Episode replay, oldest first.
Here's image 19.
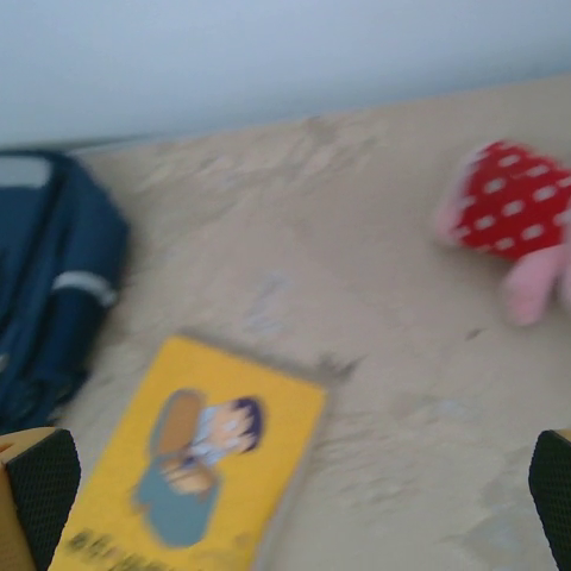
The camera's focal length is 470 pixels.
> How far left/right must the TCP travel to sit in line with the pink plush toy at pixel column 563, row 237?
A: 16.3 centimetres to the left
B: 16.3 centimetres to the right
B
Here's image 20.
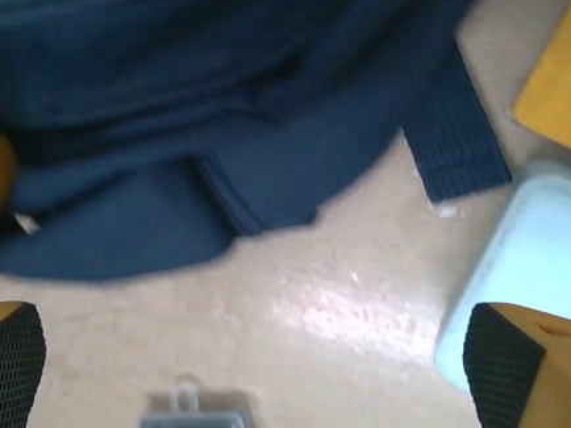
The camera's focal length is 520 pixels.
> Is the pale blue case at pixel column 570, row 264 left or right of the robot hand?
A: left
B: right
B
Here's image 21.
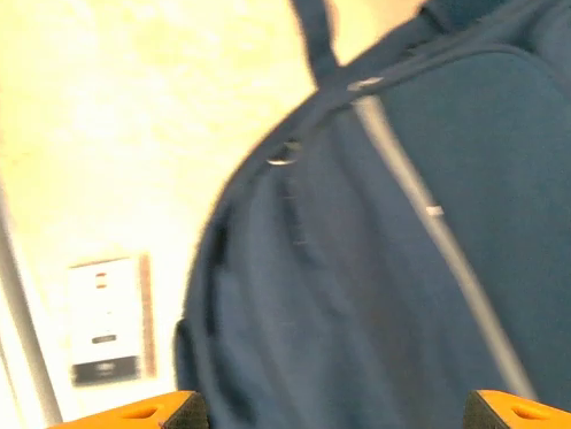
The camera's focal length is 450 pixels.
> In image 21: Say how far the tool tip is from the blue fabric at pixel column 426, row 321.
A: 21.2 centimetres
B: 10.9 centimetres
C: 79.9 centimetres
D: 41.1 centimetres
B
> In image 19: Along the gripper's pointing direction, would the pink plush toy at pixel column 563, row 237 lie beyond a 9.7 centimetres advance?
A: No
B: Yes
B
